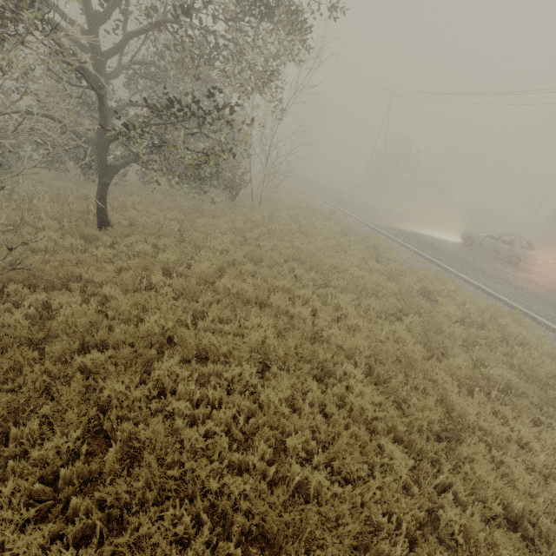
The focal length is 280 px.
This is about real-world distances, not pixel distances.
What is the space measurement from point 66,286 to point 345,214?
17.9 m

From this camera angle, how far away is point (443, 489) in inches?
162

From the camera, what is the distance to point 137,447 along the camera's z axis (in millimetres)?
3576

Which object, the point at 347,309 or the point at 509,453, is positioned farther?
the point at 347,309

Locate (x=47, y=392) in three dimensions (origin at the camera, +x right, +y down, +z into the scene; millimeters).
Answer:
(-3500, 1734, 4219)

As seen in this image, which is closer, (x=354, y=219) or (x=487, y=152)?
(x=354, y=219)

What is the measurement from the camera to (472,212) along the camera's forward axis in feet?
114

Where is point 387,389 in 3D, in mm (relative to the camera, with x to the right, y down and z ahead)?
(2099, 2149, 5352)

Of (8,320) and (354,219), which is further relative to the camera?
(354,219)

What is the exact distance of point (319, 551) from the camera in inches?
111

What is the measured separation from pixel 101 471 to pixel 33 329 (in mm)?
2602

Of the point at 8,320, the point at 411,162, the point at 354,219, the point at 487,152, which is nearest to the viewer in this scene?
the point at 8,320

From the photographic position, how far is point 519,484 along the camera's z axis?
13.0 ft

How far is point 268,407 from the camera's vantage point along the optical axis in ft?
14.9

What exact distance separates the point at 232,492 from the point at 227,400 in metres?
1.35

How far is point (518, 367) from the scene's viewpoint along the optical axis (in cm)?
661

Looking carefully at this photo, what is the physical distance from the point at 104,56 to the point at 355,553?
1202 centimetres

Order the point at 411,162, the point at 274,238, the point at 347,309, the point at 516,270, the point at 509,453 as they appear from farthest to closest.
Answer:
the point at 411,162, the point at 516,270, the point at 274,238, the point at 347,309, the point at 509,453

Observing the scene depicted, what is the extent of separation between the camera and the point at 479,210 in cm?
3341

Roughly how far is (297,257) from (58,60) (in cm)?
850

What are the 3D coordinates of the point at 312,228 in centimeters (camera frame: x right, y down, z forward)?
(178, -259, 1441)

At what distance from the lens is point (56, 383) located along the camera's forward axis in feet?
13.5

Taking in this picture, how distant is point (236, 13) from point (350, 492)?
9.65 metres
